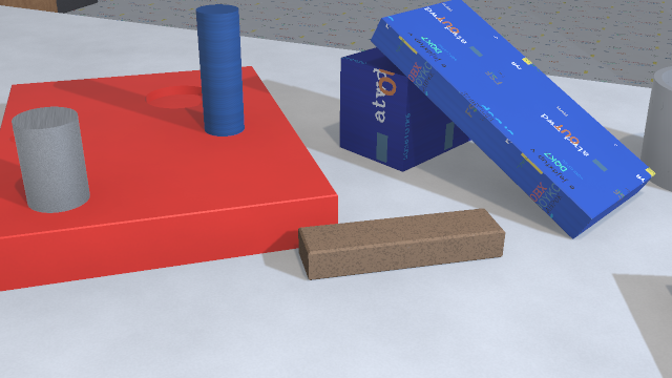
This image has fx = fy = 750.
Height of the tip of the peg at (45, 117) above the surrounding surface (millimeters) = 33
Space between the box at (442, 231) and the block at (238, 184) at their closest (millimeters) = 4
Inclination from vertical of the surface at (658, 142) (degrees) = 2
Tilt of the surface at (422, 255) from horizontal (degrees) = 90
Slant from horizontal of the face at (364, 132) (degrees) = 90
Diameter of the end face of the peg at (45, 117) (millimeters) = 23
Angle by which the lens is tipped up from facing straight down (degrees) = 64
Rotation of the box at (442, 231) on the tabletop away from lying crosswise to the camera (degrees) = 13
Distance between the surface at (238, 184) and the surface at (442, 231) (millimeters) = 82
